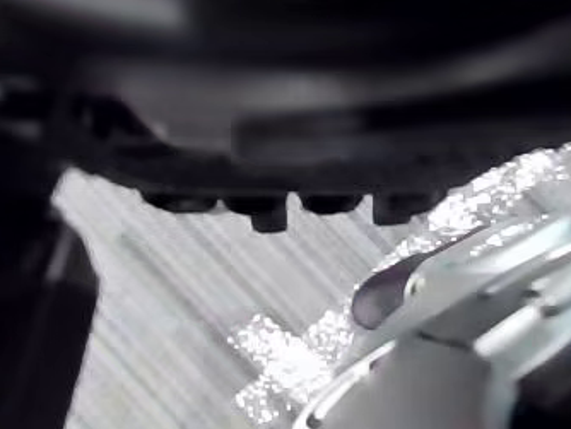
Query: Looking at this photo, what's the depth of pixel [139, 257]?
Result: 24.5 in
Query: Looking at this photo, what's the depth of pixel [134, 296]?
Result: 24.5 in
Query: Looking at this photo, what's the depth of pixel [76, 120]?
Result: 2.1 in
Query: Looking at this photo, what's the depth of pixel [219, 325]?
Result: 24.1 in
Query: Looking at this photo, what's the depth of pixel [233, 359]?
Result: 24.0 in
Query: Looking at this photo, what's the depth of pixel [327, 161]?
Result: 2.4 in
